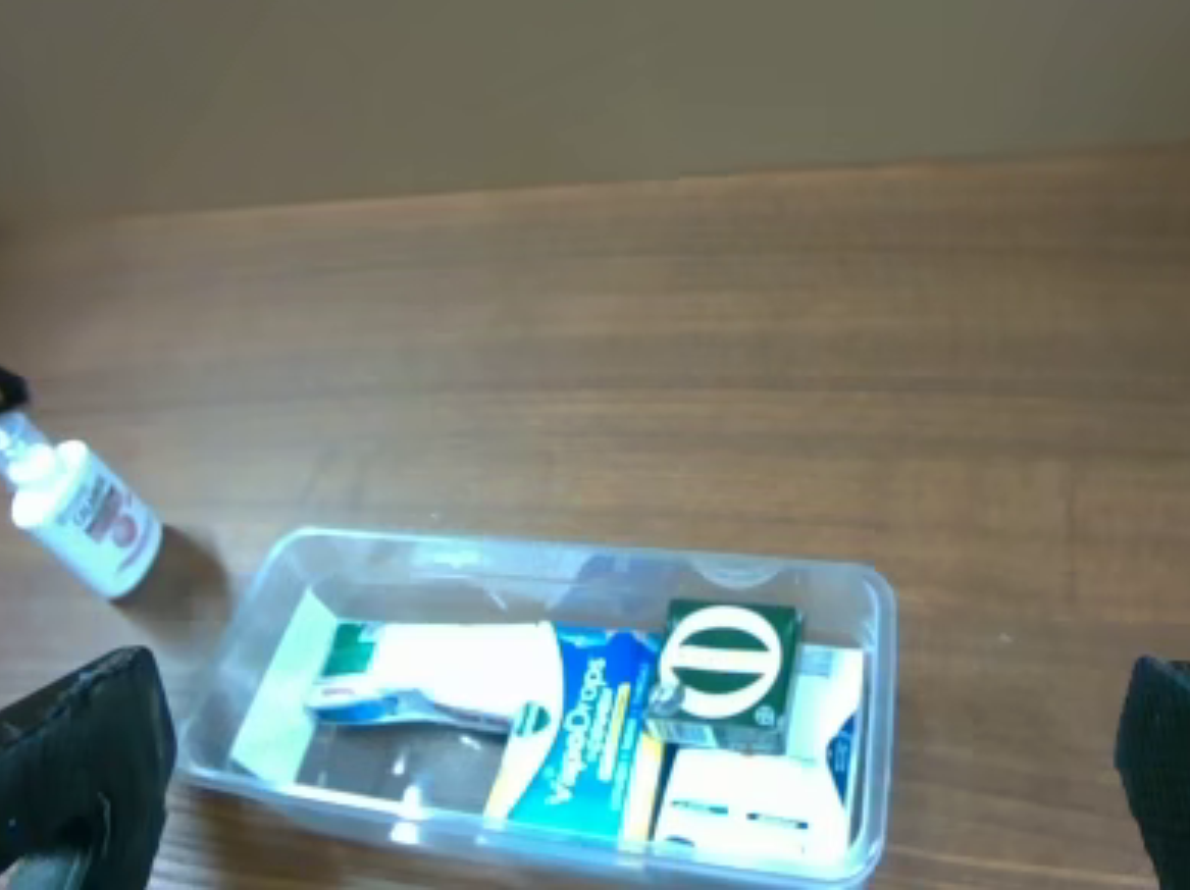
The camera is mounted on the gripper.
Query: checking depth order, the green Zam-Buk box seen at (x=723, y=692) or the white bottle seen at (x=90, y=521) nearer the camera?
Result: the green Zam-Buk box
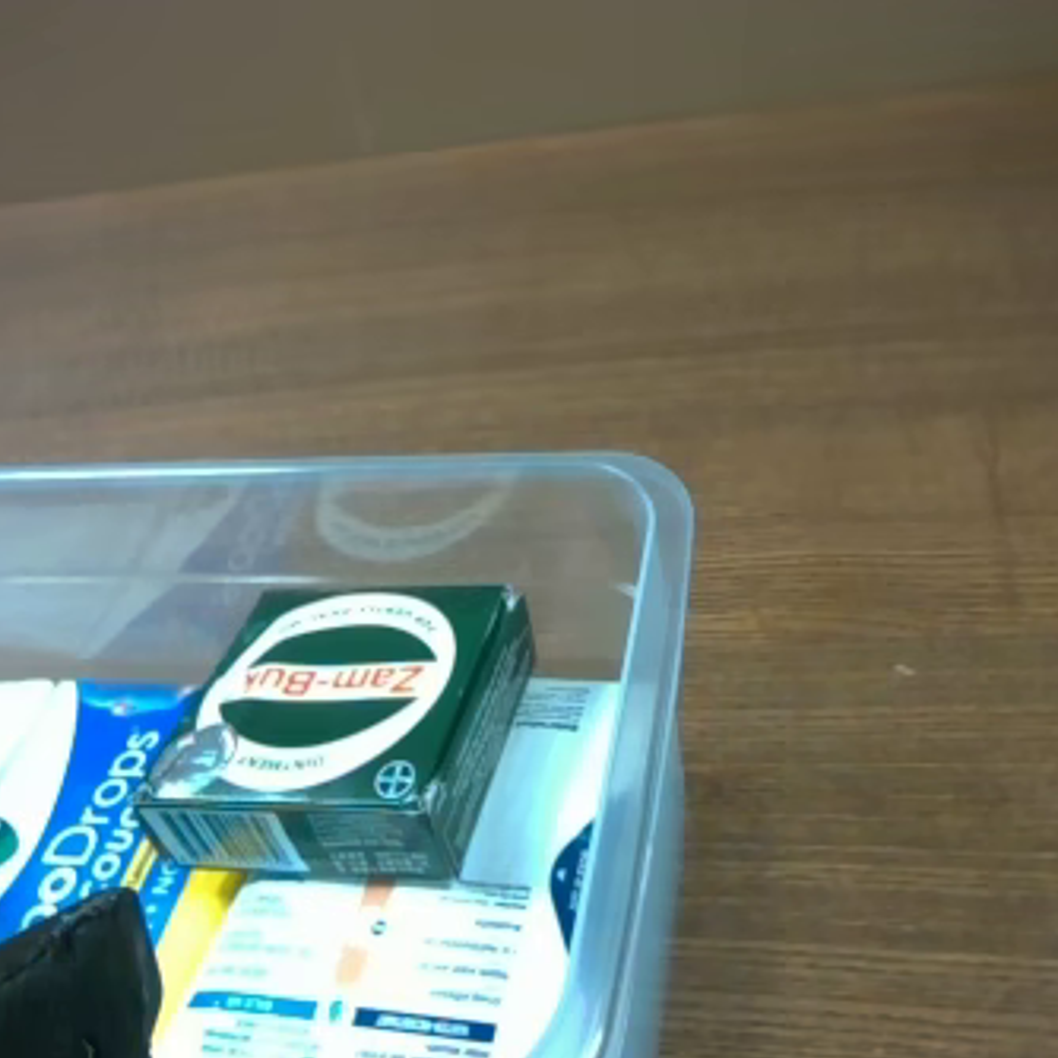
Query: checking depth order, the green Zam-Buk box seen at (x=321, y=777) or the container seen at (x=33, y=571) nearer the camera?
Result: the green Zam-Buk box
